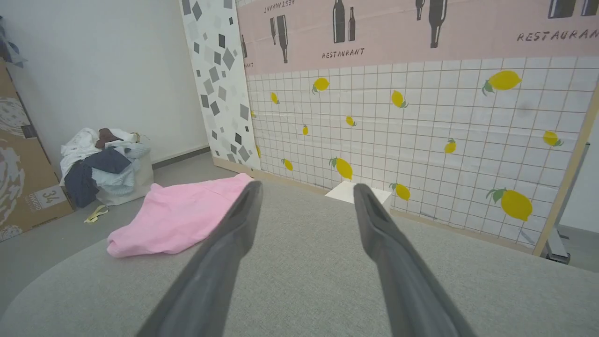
The wall sign near x=343, y=53 sits 86.5 cm from the camera.
distance from the wall sign near x=343, y=53 to the surface at x=451, y=27 is roughly 34.8 cm
The camera is separated from the surface at x=273, y=99 by 116.8 cm.
The range from the camera to the surface at x=508, y=77 is 59.8 cm.
From the viewpoint of this photo, the surface at x=171, y=213 is 39.9 cm away.
